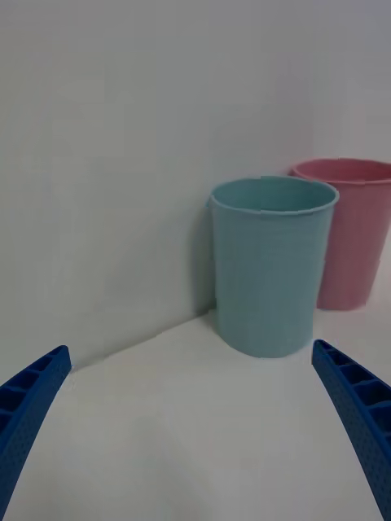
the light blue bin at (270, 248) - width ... 14.8 cm
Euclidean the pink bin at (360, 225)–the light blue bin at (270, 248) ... 19.2 cm
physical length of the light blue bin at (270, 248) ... 26.3 cm
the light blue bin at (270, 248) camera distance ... 37.6 cm
